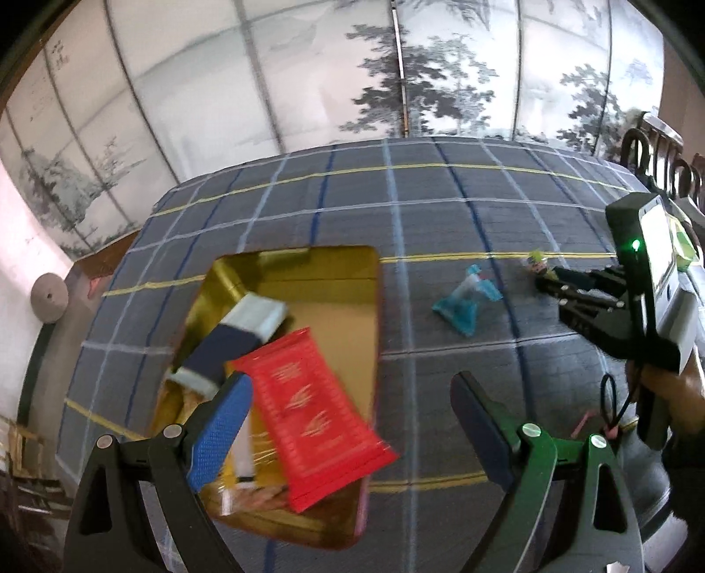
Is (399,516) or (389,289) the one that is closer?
(399,516)

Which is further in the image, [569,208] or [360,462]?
[569,208]

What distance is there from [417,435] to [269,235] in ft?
0.977

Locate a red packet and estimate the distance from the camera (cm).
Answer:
(317, 414), 14.2 cm

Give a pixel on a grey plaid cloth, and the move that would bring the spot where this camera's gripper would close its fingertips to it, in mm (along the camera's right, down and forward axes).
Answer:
(441, 212), offset (117, -149, 196)

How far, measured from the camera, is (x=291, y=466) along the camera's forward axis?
0.397 ft

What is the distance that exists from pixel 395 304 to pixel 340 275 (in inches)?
2.48

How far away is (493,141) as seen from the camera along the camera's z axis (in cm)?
45.6

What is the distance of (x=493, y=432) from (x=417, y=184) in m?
0.378

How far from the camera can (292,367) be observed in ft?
0.537

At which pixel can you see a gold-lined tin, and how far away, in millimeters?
(335, 282), 279 millimeters

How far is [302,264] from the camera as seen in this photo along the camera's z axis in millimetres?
264

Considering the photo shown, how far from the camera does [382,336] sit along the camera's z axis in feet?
0.783

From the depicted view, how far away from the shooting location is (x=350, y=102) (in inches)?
30.48

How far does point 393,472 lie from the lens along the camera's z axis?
170mm

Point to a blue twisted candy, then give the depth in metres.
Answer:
[463,304], 0.223 metres

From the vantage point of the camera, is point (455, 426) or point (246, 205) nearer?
point (455, 426)

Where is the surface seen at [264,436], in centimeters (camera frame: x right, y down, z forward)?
(-5.3, 8.3, 14.5)

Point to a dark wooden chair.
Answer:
(661,150)

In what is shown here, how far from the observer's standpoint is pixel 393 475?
0.554ft

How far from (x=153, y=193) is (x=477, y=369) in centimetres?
142.3

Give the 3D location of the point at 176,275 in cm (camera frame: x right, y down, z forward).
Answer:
(-25.8, -3.6, 33.9)

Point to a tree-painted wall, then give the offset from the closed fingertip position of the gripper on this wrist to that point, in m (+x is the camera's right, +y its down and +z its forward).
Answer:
[397, 79], offset (0.155, -0.778, 0.555)
